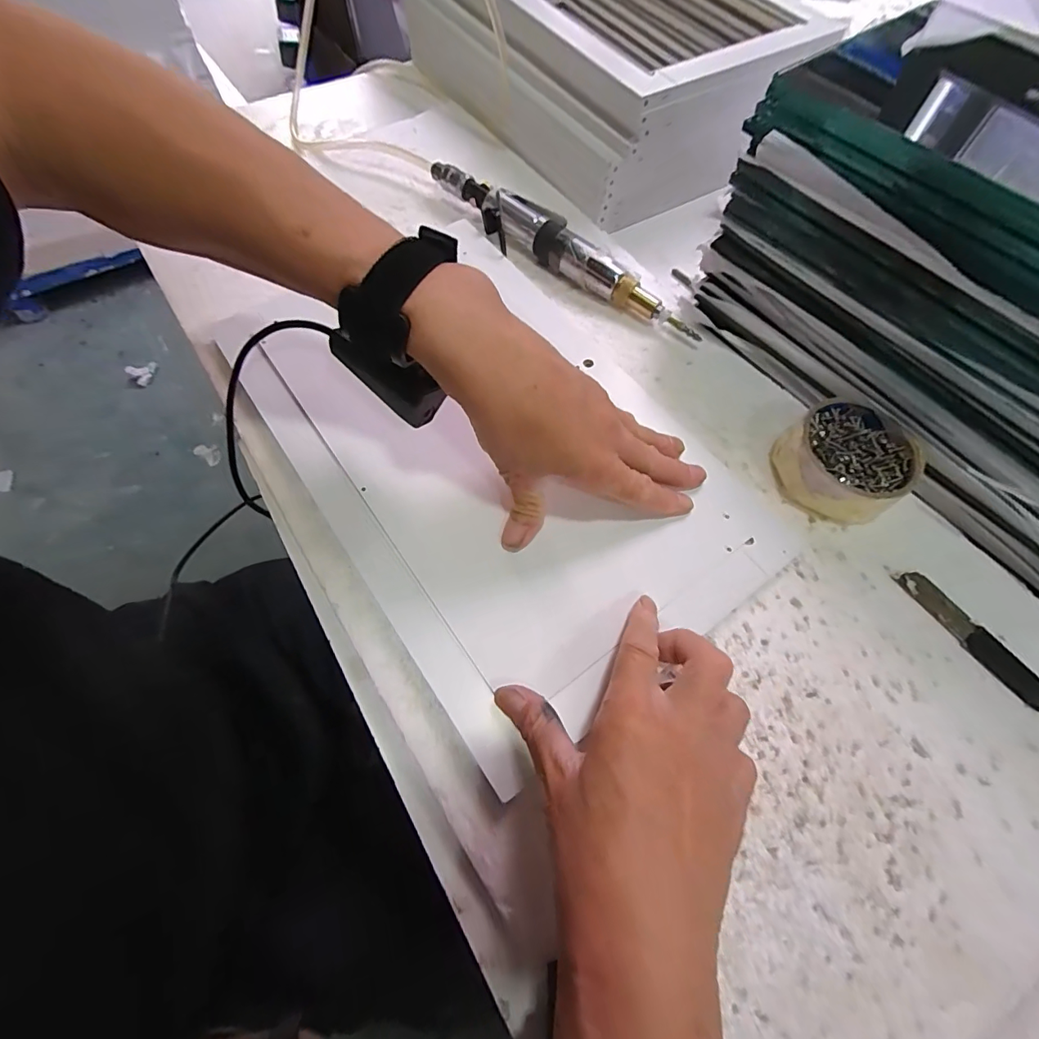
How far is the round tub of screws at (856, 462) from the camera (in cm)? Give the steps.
Edge pixels: (787, 428), (898, 502)
True size across the view ~ 9.6 cm
Apparent size = sqrt((898 - 787)**2 + (502 - 428)**2) = 133 px
Focal length ~ 480 px
Depth = focal length * true size / apparent size = 480 * 9.6 / 133 = 34.6 cm
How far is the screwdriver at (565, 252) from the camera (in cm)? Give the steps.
Edge pixels: (430, 166), (699, 340)
True size across the view ~ 30.0 cm
Apparent size = sqrt((699 - 430)**2 + (340 - 166)**2) = 320 px
Depth = focal length * true size / apparent size = 480 * 30.0 / 320 = 45.0 cm
